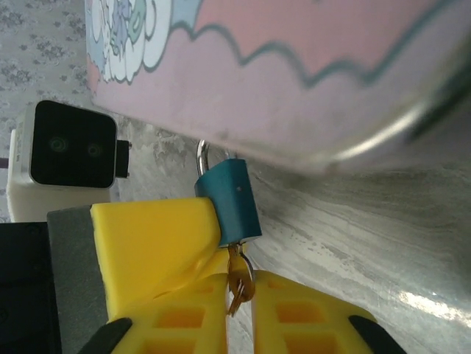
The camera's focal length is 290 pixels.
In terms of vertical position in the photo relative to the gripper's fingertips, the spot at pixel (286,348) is further down.
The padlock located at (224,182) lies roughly 34 mm from the fingertips.
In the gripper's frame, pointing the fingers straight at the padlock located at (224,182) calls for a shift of 5 mm left and 33 mm up.
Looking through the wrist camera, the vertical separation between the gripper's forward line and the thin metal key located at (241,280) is 7 mm up.
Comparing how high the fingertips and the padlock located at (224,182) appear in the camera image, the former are lower.
